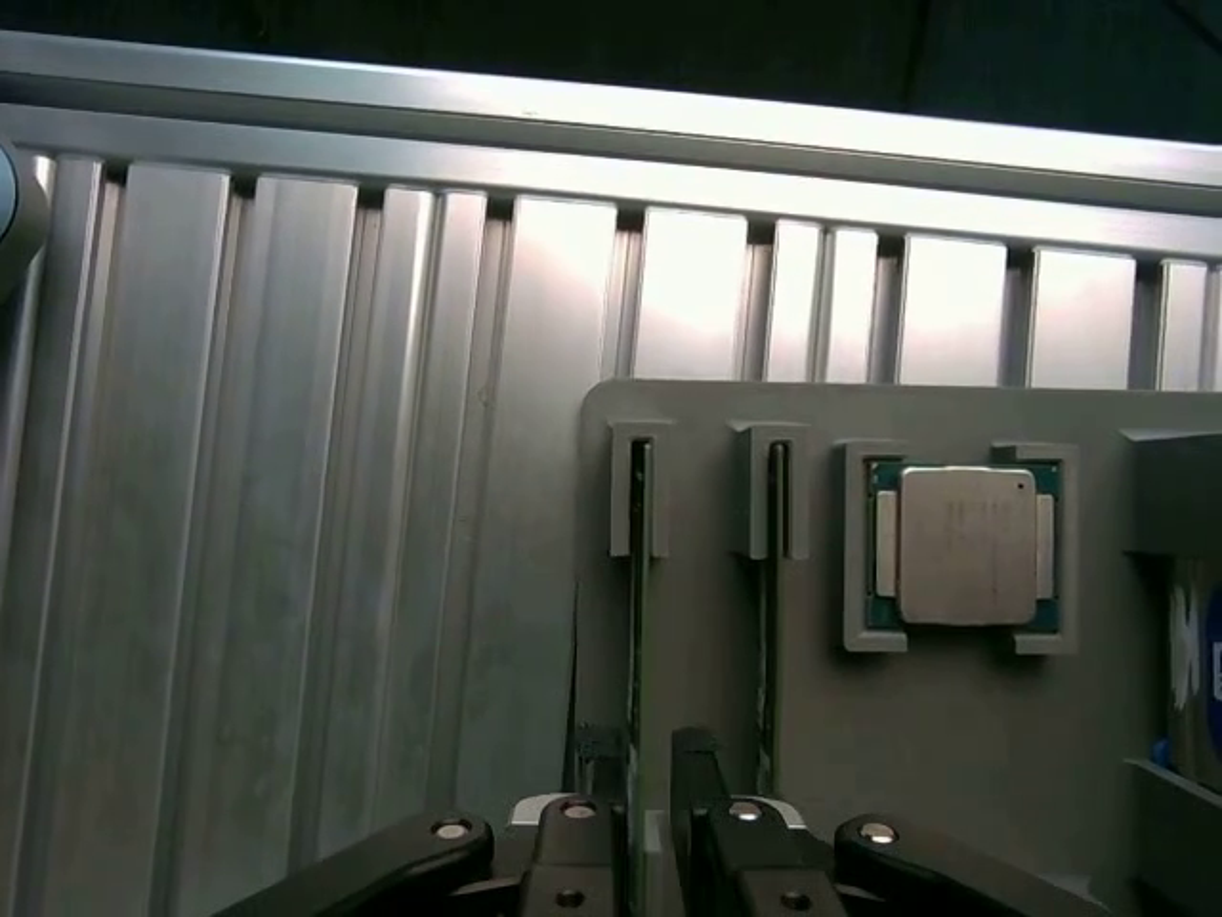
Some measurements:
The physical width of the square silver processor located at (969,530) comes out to 0.04 metres.
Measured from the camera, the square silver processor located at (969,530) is 0.20 metres away.
